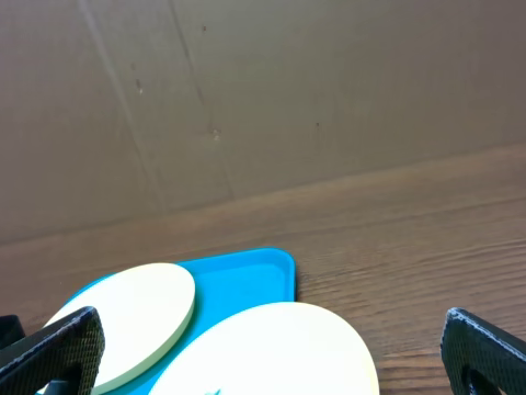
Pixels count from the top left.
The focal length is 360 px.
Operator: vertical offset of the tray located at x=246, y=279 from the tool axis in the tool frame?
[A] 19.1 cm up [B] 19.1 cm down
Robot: B
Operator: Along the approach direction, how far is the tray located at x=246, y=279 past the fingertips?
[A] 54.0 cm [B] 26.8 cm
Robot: B
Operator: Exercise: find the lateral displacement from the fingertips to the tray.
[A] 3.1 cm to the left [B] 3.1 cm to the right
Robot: A
